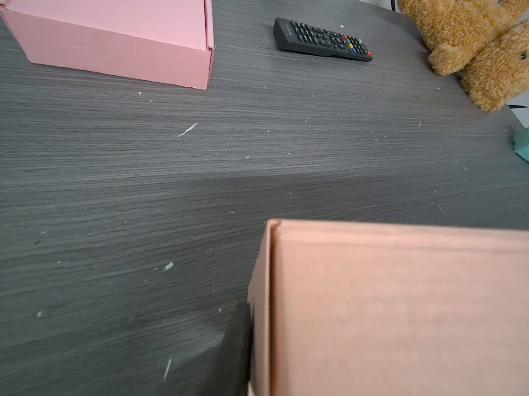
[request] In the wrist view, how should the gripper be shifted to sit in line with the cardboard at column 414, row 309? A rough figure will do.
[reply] Go 39 mm right and 38 mm up.
